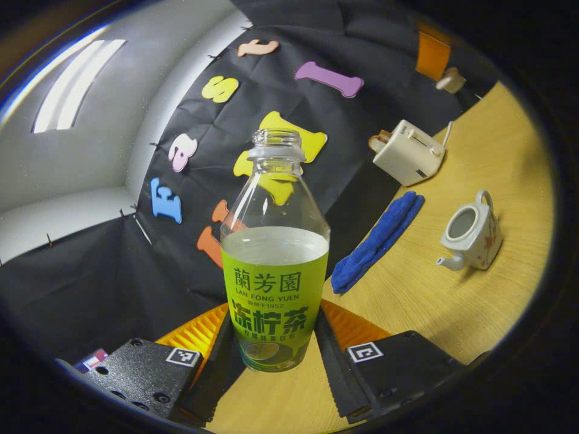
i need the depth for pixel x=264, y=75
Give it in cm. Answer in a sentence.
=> From the viewpoint of this photo, pixel x=264, y=75 is 67.9 cm away.
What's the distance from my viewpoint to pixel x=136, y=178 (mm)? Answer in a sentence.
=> Along the camera's viewing axis, pixel x=136, y=178 is 1219 mm out.
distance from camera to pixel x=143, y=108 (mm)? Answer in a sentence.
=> Pixel x=143, y=108 has a depth from the camera of 1144 mm.
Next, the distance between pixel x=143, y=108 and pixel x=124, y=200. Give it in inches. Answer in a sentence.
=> The distance from pixel x=143, y=108 to pixel x=124, y=200 is 40.5 in.
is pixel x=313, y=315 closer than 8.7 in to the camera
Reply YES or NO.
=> YES
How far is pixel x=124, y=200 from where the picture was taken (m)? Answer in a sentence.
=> Pixel x=124, y=200 is at a depth of 1.189 m.
